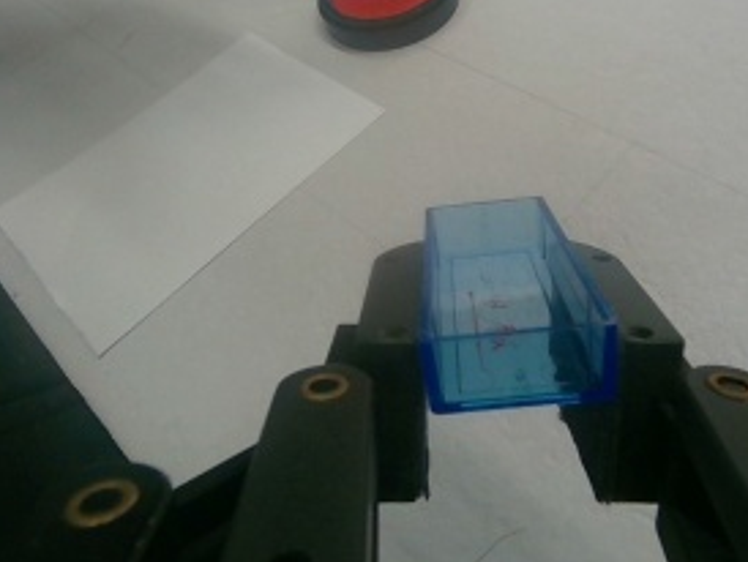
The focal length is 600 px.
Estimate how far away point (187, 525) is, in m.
0.061
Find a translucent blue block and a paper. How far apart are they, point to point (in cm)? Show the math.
Translucent blue block: pixel (517, 336), depth ≈ 7.6 cm
Paper: pixel (118, 225), depth ≈ 24.6 cm
Difference in the image plane ≈ 14.5 cm
Depth difference = 24.6 − 7.6 = 17.0 cm
Straight-line distance = √(difference in the image plane² + depth difference²) = √(14.5² + 17.0²) = 22.3 cm
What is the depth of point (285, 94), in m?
0.274
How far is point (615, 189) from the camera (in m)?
0.213
